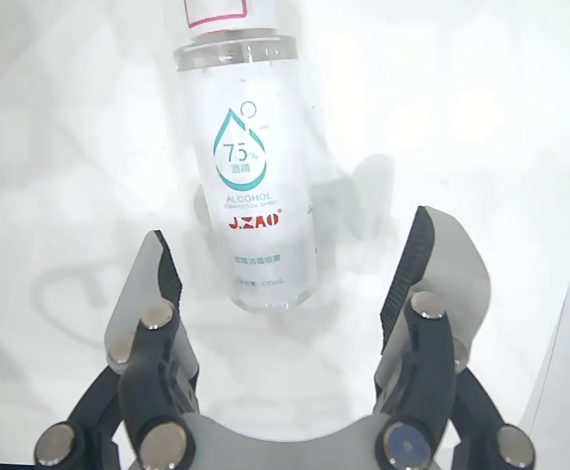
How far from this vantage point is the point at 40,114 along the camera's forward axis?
0.457 ft

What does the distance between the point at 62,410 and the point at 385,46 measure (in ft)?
0.968

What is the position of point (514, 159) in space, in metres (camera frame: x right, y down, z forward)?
(0.101, -0.032, 0.137)

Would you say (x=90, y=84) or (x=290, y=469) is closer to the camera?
(x=290, y=469)

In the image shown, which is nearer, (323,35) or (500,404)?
(323,35)

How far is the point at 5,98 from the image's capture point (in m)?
0.136

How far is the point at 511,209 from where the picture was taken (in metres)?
0.148

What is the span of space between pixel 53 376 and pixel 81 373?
2.0cm

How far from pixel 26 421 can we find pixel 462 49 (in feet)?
1.147

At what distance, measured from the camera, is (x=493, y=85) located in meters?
0.123

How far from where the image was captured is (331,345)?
196 mm

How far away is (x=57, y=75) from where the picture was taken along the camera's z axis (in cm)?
13.1

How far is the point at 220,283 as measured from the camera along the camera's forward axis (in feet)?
0.586

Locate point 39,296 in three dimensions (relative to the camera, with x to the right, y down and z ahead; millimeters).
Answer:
(-137, 35, 189)

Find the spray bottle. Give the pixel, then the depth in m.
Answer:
(246, 171), 0.106 m

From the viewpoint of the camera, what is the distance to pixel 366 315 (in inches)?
7.26

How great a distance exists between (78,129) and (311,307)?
141 millimetres

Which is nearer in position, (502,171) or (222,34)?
(222,34)
